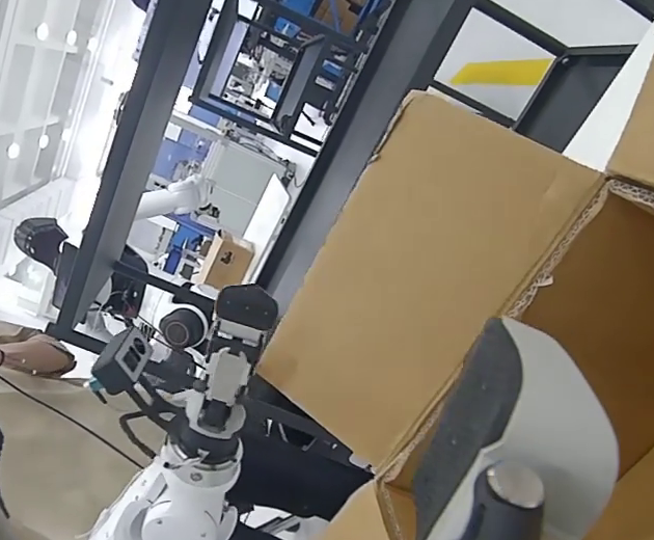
Operator: So how much further back is pixel x=316, y=492 than pixel x=614, y=290, then? [mm] Tell me briefly.
Robot: My estimate is 655 mm.
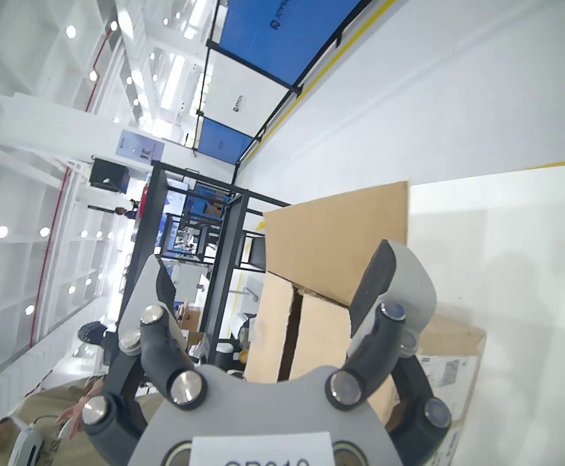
Operator: So how much further back is pixel x=250, y=24 than pixel x=450, y=395, then? [mm] Tell me briefly.
Robot: My estimate is 1705 mm.
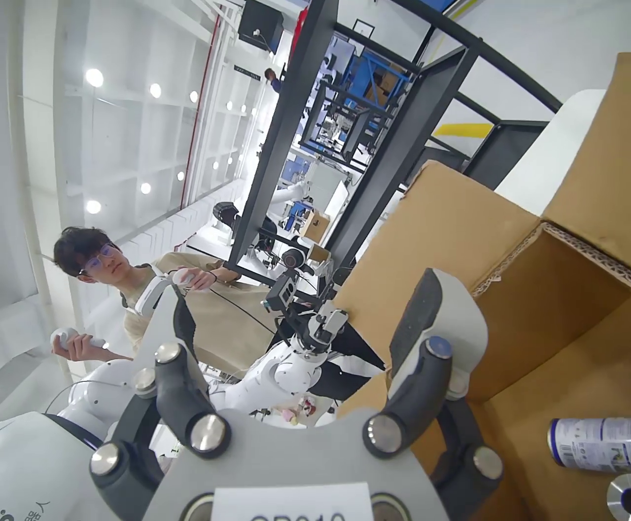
Operator: So how much further back is pixel x=70, y=255 than pixel x=528, y=244, then? [mm] Tell me briefly.
Robot: My estimate is 583 mm.
